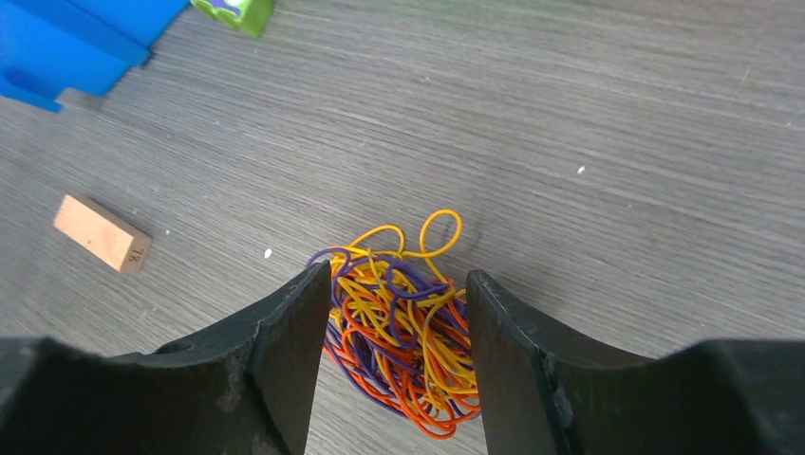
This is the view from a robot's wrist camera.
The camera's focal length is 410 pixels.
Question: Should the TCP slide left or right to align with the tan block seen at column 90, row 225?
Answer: Left!

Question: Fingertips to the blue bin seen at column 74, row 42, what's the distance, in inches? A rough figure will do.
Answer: The gap is 11 inches.

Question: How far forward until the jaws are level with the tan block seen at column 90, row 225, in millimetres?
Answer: 91 millimetres forward.

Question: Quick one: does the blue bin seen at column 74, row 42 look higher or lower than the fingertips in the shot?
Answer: The blue bin seen at column 74, row 42 is higher in the shot.

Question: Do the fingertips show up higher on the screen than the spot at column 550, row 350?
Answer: Yes.

